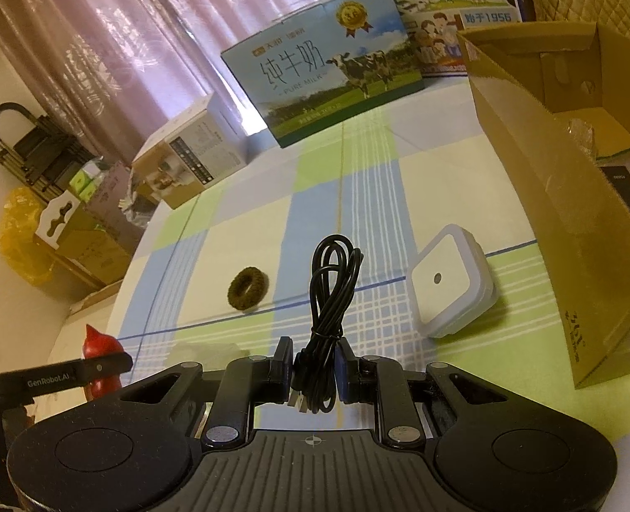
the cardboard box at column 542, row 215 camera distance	181 millimeters
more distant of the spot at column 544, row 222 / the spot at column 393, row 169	The spot at column 393, row 169
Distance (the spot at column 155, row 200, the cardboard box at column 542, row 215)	1167 millimeters
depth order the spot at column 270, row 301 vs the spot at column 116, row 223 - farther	The spot at column 116, row 223
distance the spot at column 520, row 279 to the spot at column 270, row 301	231 millimeters
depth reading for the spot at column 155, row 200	1047 millimeters
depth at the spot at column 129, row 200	1009 millimeters
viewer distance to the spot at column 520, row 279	202 millimeters
